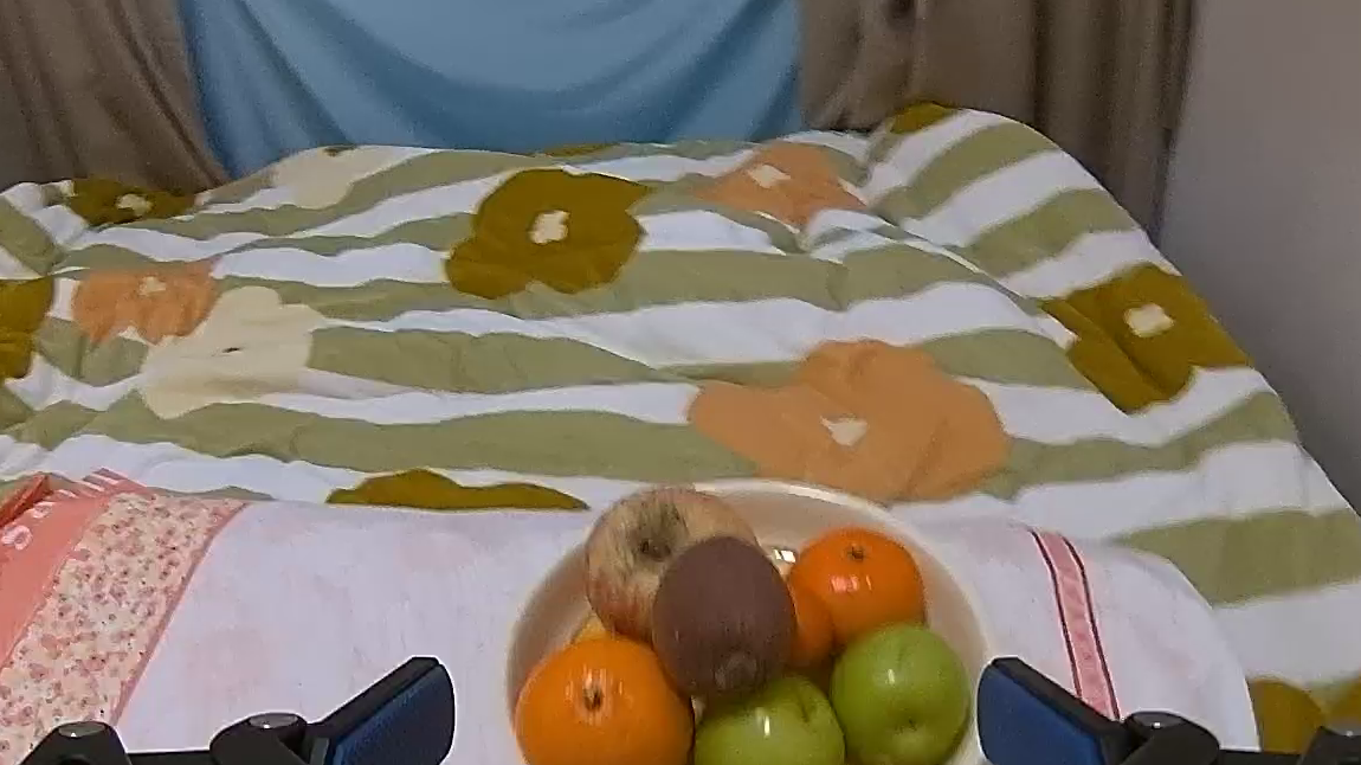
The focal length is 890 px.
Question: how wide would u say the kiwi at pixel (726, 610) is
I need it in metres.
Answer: It's about 0.05 metres across.

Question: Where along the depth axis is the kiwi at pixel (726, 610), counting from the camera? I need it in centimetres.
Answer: Around 28 centimetres.

